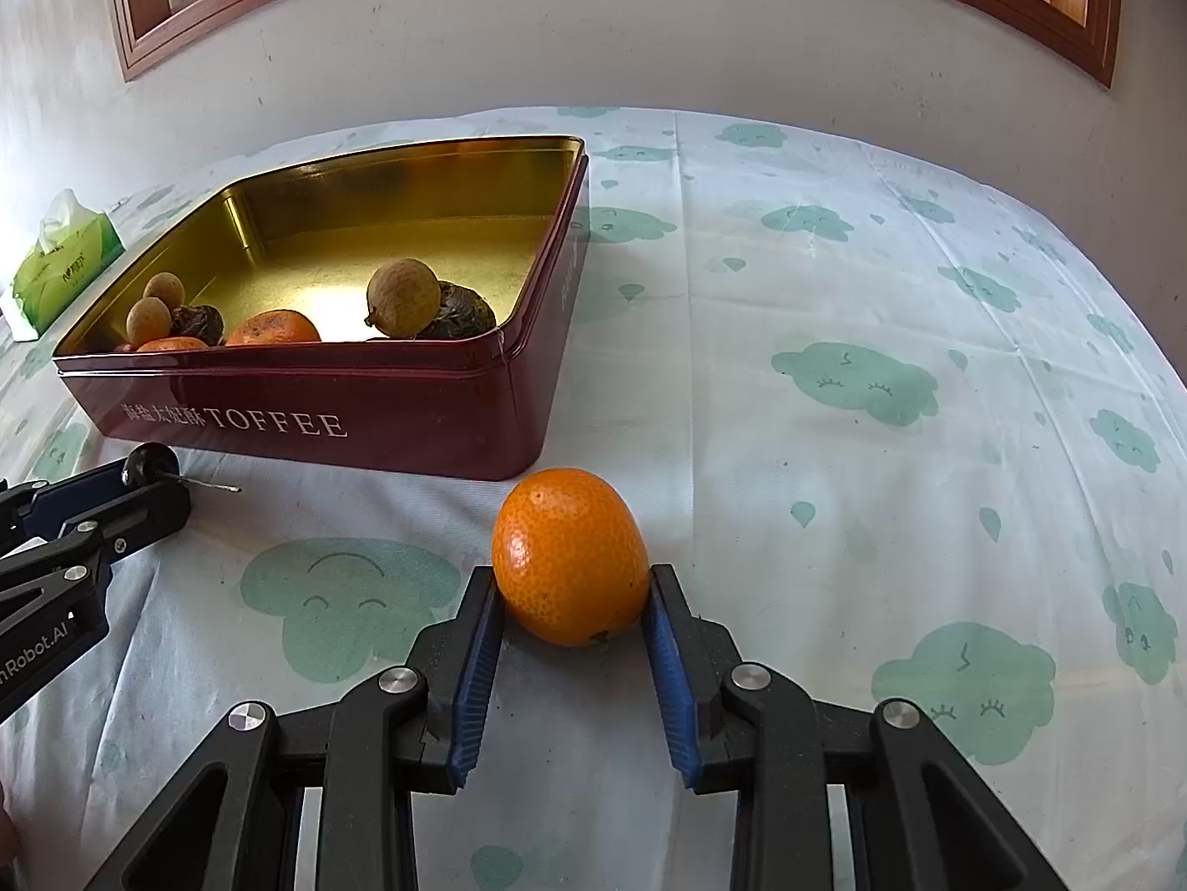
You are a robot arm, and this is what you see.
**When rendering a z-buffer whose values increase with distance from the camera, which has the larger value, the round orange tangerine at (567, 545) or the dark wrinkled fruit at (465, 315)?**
The dark wrinkled fruit.

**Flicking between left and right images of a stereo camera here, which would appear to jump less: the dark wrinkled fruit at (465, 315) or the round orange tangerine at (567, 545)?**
The dark wrinkled fruit.

